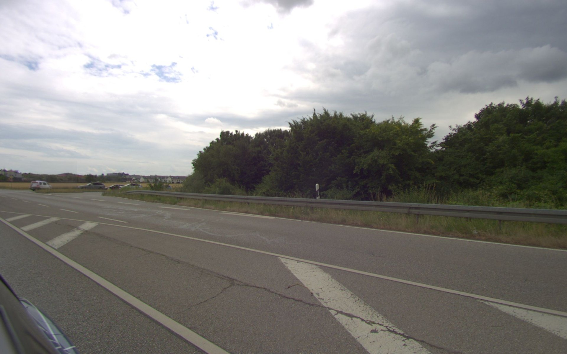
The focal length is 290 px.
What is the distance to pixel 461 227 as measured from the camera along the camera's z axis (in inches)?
310

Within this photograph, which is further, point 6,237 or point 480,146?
point 480,146

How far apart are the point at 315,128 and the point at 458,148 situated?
895 cm

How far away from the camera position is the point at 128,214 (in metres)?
13.8

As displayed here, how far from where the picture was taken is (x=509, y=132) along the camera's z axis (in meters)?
17.1

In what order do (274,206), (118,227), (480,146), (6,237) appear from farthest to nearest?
(480,146), (274,206), (118,227), (6,237)

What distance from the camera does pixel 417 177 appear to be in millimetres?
17869

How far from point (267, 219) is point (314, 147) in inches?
378

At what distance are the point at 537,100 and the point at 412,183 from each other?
27.4ft

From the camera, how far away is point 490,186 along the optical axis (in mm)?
15307

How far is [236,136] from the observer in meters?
43.6

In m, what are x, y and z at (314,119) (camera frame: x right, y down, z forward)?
(2.84, -4.43, 23.52)

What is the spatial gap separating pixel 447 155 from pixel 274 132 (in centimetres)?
2735

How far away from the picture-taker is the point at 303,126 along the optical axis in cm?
2159

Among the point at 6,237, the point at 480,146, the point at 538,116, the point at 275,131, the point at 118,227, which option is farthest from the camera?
the point at 275,131

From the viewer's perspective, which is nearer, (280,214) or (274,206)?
(280,214)

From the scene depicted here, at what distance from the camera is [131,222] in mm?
11016

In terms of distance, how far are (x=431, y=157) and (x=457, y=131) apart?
18.7 feet

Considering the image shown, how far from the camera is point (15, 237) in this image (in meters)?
8.21

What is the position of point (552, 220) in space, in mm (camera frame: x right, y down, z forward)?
(6199, 982, 6687)

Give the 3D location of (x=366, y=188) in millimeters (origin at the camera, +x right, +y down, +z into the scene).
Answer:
(6297, 892, 21139)

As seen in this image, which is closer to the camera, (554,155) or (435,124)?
(554,155)

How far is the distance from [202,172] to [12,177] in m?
64.3
